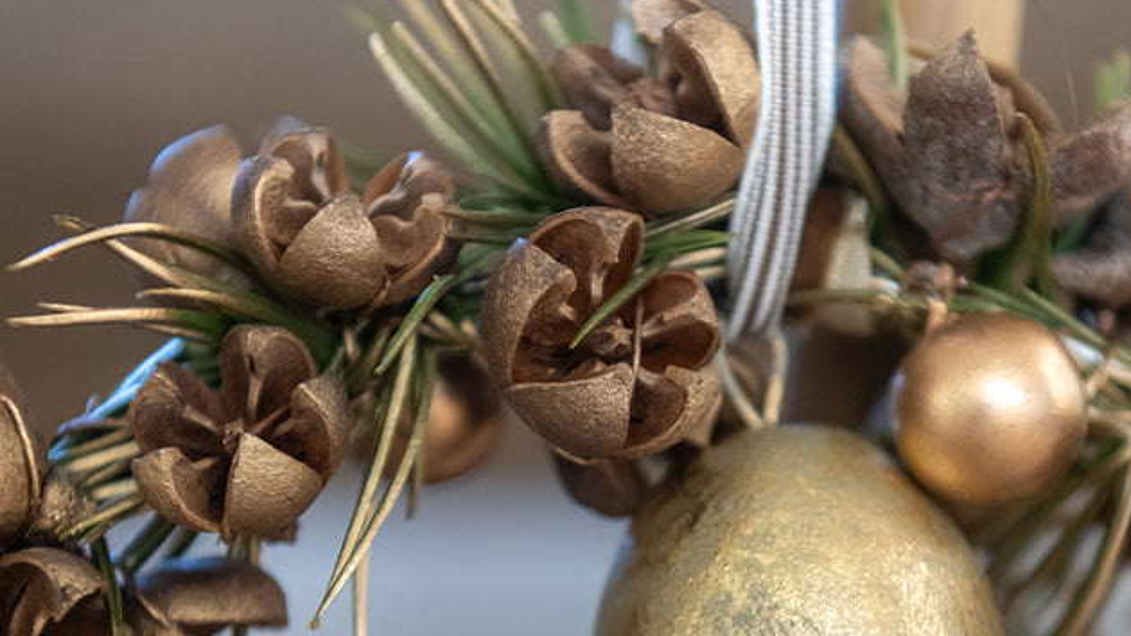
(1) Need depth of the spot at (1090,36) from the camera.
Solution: about 40.9 centimetres
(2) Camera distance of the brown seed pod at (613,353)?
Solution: about 27.4 centimetres
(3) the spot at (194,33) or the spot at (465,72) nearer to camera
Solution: the spot at (465,72)
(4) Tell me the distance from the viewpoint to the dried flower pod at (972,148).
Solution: about 28.0 centimetres
